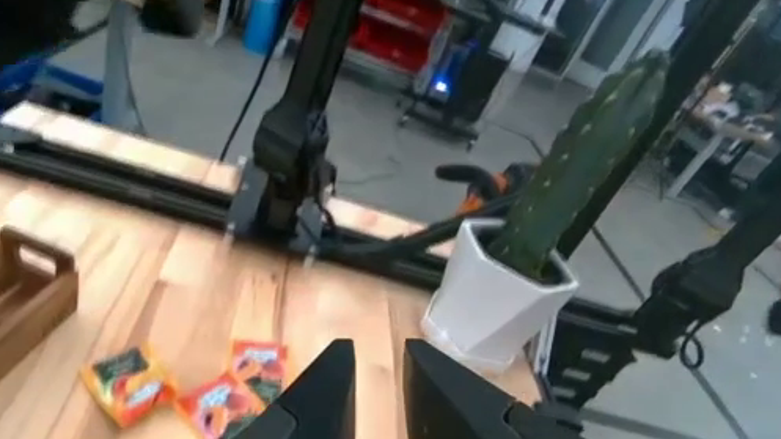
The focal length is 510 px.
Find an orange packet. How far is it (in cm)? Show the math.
Position in the image: (129, 383)
Endpoints: (98, 402), (159, 364)
Size in pixels = sqrt((159 - 98)^2 + (402 - 364)^2) = 72 px
Physical size ≈ 6.1 cm
Distance = focal length * physical size / size in pixels = 510 * 6.1 / 72 = 43.2 cm
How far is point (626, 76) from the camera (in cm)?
44.7
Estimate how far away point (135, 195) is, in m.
0.641
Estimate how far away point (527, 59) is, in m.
3.950
